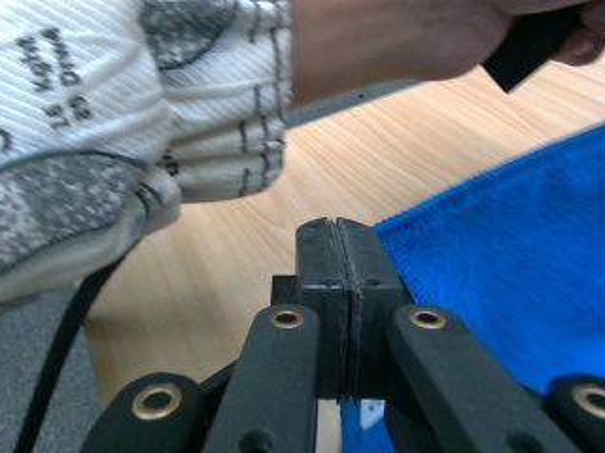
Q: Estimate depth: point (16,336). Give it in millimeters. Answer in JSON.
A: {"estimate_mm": 932}
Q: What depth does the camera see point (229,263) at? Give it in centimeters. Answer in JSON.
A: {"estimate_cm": 24.9}
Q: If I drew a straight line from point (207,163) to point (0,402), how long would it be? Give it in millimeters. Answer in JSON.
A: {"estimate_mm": 970}
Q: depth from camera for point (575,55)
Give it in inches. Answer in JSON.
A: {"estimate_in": 7.2}
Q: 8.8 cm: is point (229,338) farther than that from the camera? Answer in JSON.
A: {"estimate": true}
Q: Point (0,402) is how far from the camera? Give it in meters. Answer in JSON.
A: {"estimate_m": 0.823}
